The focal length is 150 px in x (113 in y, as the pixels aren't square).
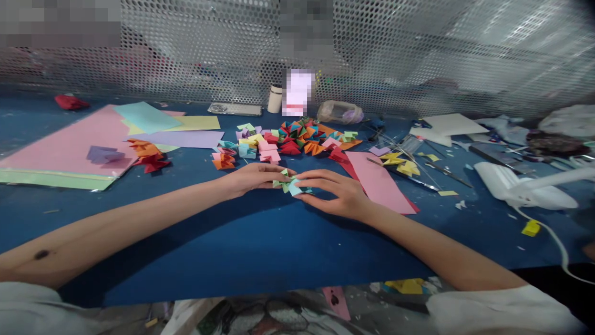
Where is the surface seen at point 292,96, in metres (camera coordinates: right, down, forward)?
(-0.017, -0.318, 0.509)

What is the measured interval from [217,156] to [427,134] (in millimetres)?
723

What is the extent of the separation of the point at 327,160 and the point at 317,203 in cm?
19.1

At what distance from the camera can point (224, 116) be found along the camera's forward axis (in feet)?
1.421

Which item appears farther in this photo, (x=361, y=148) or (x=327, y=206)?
(x=361, y=148)

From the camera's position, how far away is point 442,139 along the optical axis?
0.616 m

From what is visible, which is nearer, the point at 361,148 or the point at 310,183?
the point at 310,183

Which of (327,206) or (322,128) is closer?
(327,206)

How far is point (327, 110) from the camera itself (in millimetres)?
472

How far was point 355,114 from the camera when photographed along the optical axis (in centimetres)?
49.4

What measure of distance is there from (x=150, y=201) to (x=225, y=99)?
0.489 meters

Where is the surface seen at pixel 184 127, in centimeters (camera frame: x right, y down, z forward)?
(-29.6, -13.9, 35.1)

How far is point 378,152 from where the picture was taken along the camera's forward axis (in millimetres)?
437

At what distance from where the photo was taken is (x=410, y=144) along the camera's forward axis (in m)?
0.533

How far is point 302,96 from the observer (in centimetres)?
52.4

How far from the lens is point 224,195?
0.666 ft

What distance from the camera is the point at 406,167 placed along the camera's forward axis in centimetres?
41.2

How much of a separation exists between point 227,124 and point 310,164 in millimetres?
282

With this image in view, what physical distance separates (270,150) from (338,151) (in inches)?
6.84

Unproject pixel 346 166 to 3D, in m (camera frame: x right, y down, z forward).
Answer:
(0.119, -0.003, 0.388)

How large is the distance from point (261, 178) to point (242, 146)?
0.146 meters
